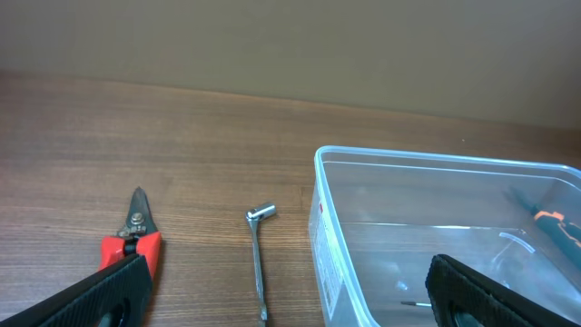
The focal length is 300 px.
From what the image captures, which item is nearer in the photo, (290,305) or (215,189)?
(290,305)

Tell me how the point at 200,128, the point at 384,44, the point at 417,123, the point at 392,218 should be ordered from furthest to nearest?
the point at 417,123 > the point at 384,44 > the point at 200,128 > the point at 392,218

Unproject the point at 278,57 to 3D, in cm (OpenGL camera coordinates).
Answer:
(-2.5, 20.6, -56.7)

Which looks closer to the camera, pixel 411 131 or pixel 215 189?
pixel 215 189

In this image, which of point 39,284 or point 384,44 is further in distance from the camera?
point 384,44

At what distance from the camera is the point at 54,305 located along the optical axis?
2.42 inches

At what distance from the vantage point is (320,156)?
10.65 inches

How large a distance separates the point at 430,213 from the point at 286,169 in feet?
0.63

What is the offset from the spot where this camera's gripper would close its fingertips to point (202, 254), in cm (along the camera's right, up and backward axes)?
(-8.4, -5.3, -18.8)

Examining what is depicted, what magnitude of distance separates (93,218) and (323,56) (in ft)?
1.52

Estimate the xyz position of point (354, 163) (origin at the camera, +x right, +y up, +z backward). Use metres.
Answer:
(0.063, 0.001, -0.296)

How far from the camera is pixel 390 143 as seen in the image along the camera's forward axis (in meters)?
0.53

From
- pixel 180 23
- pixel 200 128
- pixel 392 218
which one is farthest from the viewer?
pixel 180 23

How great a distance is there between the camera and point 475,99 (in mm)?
654

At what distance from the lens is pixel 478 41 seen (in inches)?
22.63

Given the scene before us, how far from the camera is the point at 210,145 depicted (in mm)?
435

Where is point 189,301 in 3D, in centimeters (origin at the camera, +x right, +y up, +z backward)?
(-8.5, -11.4, -24.5)

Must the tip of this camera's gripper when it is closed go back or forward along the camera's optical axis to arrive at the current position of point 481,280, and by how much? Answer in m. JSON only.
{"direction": "back", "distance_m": 0.022}

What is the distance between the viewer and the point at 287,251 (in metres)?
0.30

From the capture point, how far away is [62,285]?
239mm

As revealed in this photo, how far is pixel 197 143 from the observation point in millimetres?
434

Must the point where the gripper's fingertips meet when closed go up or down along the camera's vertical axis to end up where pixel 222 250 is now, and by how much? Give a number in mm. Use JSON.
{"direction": "down", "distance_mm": 51}

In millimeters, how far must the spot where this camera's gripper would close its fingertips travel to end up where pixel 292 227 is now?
238

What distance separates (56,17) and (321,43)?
464 mm

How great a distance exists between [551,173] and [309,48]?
0.42m

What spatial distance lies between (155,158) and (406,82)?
1.659ft

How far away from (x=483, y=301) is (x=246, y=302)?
21.9 centimetres
